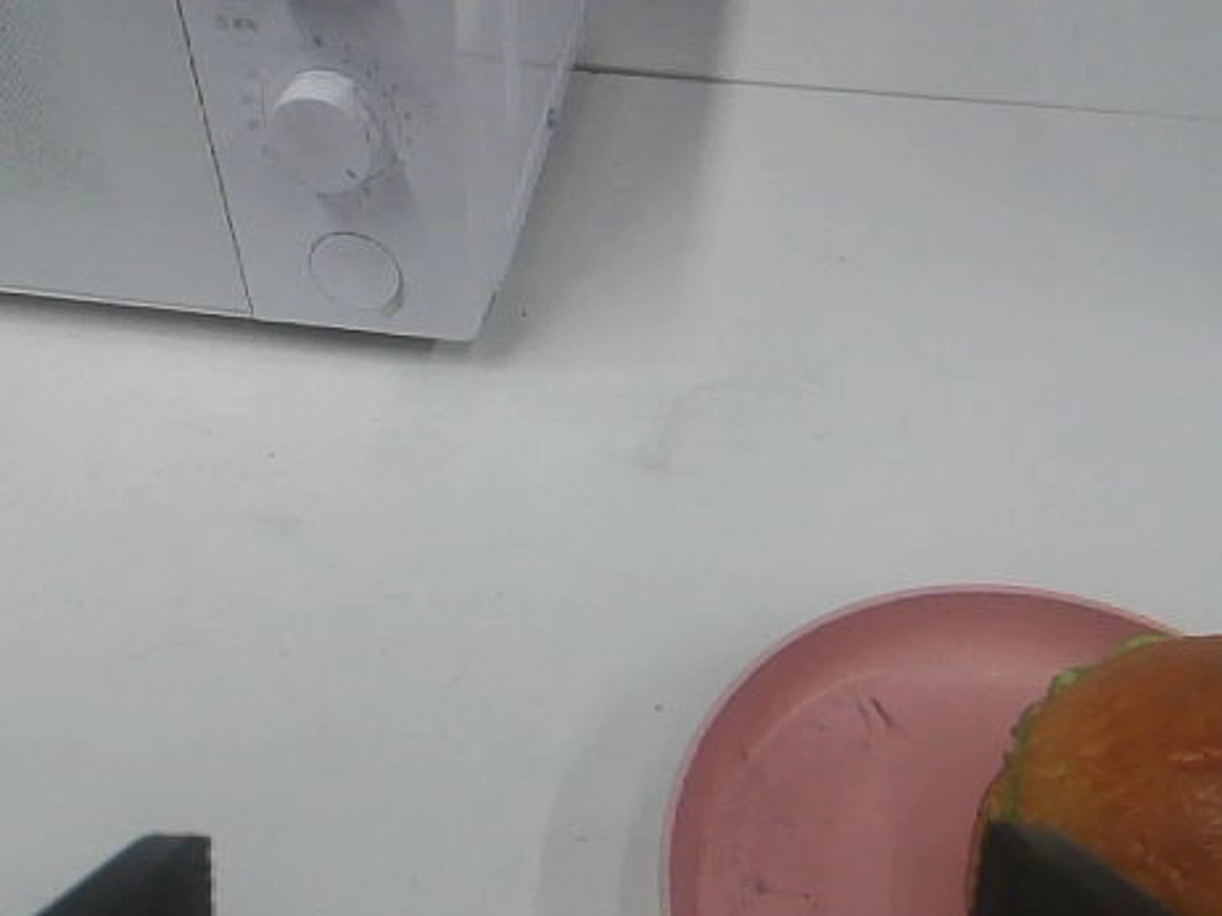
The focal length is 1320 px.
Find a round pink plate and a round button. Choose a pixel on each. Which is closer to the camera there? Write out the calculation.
Round pink plate: at (806, 896), depth: about 38.0 cm
Round button: at (360, 273), depth: about 50.3 cm
Comparison: 38.0 < 50.3
Answer: round pink plate
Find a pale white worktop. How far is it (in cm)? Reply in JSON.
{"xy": [273, 608], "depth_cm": 45.4}
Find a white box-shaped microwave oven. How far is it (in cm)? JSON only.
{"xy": [143, 143], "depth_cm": 47.5}
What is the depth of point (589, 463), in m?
0.502
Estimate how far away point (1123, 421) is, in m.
0.522
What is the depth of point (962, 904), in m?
0.380
